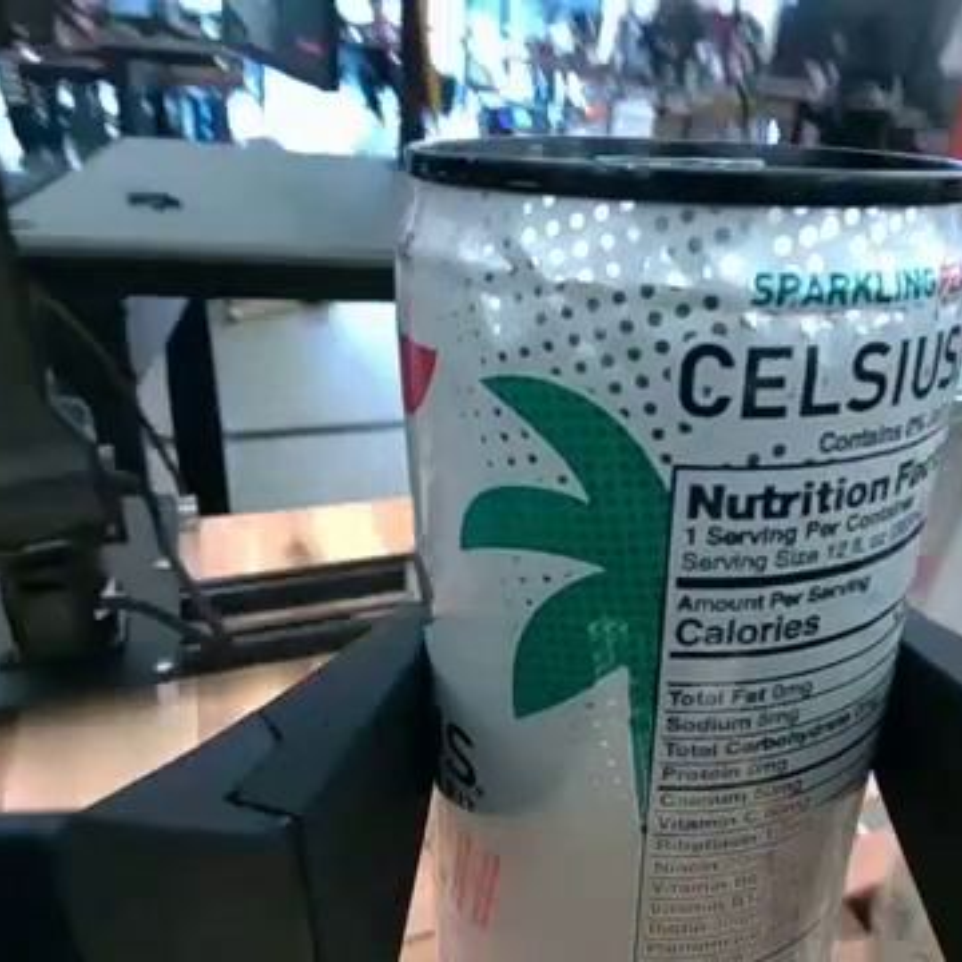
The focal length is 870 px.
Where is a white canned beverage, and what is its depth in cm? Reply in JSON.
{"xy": [688, 303], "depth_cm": 6.5}
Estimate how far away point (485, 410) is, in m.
0.074
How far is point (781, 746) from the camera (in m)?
0.082
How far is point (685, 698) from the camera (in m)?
0.078
